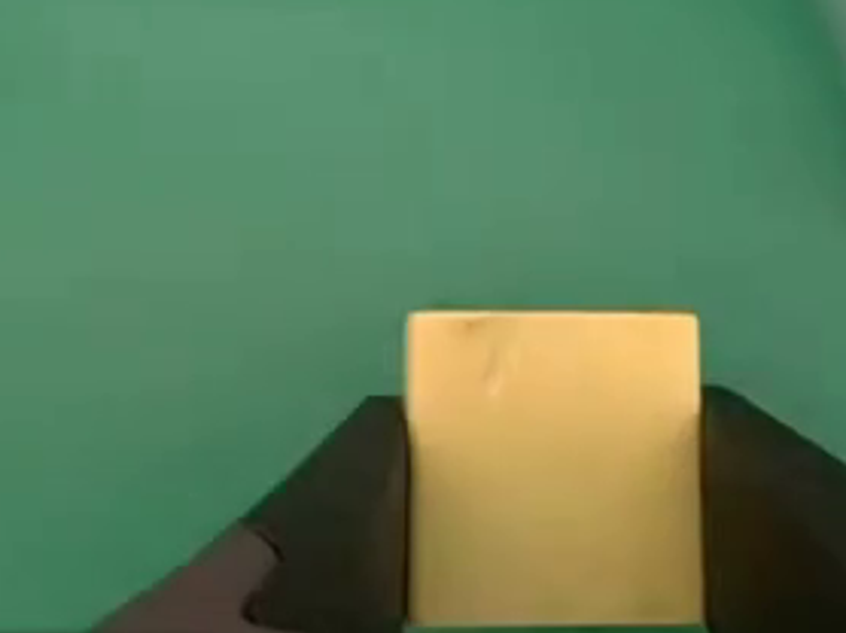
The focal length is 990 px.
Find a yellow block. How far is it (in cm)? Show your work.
Position in the image: (549, 394)
Endpoints: (551, 310), (555, 620)
Apparent size = sqrt((555 - 551)^2 + (620 - 310)^2) = 310 px
True size: about 2.9 cm
Depth = focal length * true size / apparent size = 990 * 2.9 / 310 = 9.3 cm
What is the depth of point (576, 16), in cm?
13.2
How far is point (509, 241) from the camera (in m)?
0.128
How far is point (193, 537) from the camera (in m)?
0.128
